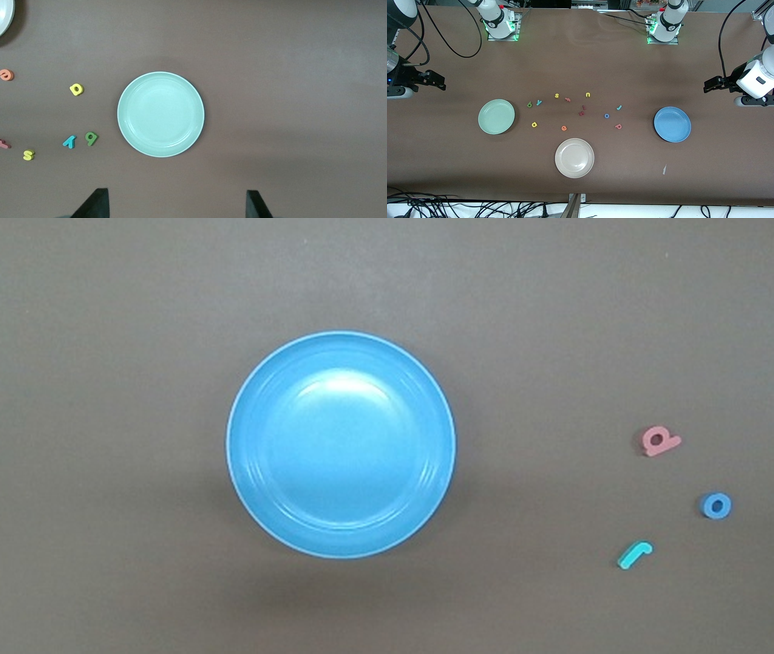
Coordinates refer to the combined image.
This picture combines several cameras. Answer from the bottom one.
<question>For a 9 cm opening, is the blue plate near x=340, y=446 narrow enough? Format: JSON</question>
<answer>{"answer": false}</answer>
